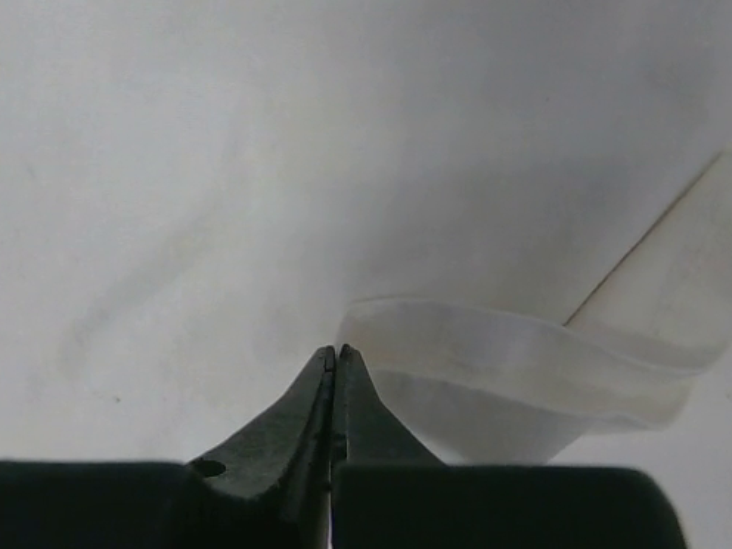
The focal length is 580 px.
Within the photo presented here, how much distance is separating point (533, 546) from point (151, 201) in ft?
0.482

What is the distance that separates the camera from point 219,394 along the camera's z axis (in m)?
0.177

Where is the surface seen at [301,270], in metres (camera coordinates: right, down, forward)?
(-0.018, -0.001, 0.166)

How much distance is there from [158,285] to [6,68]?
0.066 meters

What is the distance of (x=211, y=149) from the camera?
0.153m

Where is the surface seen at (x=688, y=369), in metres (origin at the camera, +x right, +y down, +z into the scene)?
(0.103, 0.030, 0.185)

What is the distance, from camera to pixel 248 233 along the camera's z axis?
6.36 inches

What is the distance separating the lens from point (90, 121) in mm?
149

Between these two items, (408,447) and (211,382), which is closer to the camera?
(408,447)

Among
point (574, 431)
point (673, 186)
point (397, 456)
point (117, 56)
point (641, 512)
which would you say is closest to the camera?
point (641, 512)

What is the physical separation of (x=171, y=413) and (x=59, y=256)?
0.057 metres

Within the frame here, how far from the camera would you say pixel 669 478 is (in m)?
0.199

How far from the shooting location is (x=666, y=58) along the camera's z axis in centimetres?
15.4

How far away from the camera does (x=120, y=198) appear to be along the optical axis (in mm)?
156

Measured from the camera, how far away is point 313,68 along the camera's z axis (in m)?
0.149

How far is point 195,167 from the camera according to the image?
0.155m

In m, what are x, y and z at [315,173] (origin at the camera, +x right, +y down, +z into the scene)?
(-0.014, -0.027, 0.157)

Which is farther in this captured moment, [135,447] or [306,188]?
[135,447]

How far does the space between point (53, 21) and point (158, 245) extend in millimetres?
60

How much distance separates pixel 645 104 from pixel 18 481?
16.7cm

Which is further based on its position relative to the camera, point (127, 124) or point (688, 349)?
point (688, 349)

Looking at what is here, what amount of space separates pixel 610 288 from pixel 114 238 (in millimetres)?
144

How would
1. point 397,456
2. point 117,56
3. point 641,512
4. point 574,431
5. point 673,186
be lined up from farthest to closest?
point 574,431 > point 673,186 > point 117,56 > point 397,456 > point 641,512
